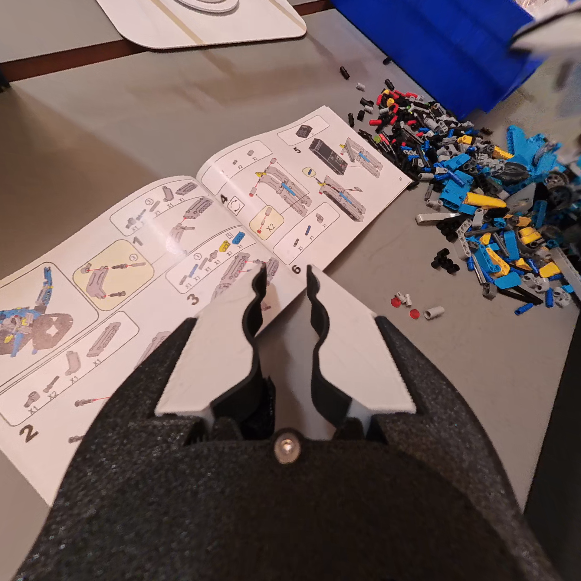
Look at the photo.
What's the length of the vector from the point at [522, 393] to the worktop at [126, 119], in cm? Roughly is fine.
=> 41 centimeters
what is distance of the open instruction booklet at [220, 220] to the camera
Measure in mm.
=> 178 millimeters
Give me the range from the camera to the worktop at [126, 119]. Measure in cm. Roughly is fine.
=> 20 centimeters
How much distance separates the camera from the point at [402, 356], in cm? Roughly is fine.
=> 8 centimeters
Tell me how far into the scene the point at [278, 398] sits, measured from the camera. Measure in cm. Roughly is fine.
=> 16 centimeters
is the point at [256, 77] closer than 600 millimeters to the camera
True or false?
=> true
